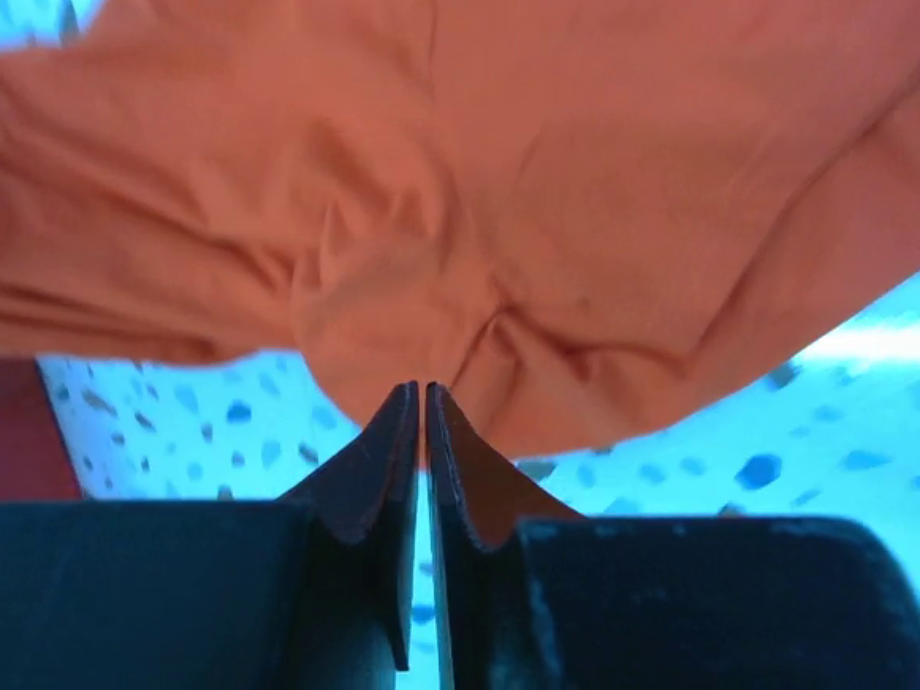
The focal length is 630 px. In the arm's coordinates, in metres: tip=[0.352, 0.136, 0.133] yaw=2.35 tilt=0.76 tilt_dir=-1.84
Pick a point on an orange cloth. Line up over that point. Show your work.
Orange cloth: pixel (569, 176)
Spot straight below the gripper: (531, 312)
Gap right in the image ≈ 0.013 m
Gap up in the image ≈ 0.050 m
Image right, in the arm's axes = (cos(yaw), sin(yaw)) = (cos(2.35), sin(2.35)) = (-0.703, 0.711)
Image up, in the arm's axes = (-sin(yaw), cos(yaw)) = (-0.711, -0.703)
Move = gap right × image right + gap up × image up = 0.013 × (-0.703, 0.711) + 0.050 × (-0.711, -0.703) = (-0.045, -0.026) m
Goal = tip + move = (0.352, 0.136) + (-0.045, -0.026) = (0.307, 0.110) m
Distance to move = √((-0.045)² + (-0.026)²) = 0.052 m
Lined up already (within 0.02 m)? 0.052 ≥ 0.02, so no
